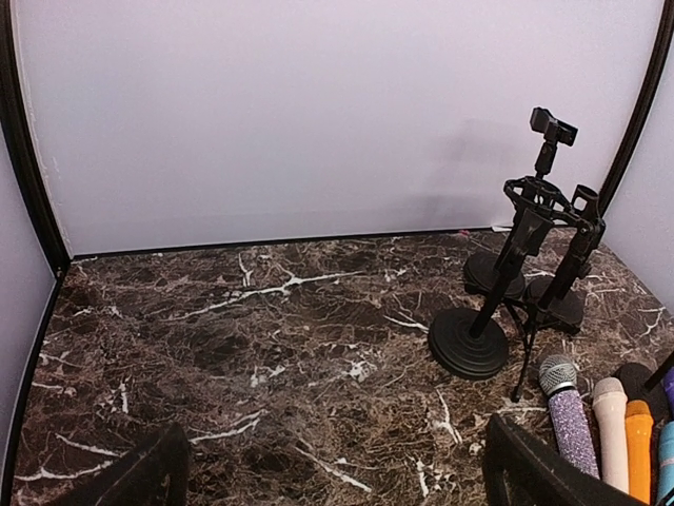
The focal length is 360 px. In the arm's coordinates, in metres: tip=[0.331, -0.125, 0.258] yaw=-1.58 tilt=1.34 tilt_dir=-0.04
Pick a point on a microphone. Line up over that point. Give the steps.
Microphone: pixel (558, 380)
Spot straight below the gripper: below the image
Gap right in the image ≈ 0.296 m
Gap up in the image ≈ 0.149 m
Image right, in the arm's axes = (cos(yaw), sin(yaw)) = (cos(-1.58), sin(-1.58)) = (-0.009, -1.000)
Image up, in the arm's axes = (-sin(yaw), cos(yaw)) = (1.000, -0.009)
Move = gap right · image right + gap up · image up = 0.296 · (-0.009, -1.000) + 0.149 · (1.000, -0.009) = (0.146, -0.297) m
Goal = tip + move = (0.331, -0.125) + (0.146, -0.297) = (0.477, -0.422) m
Distance to move = √(0.146² + (-0.297)²) = 0.331 m
Lined up already (within 0.02 m)? 0.331 ≥ 0.02, so no
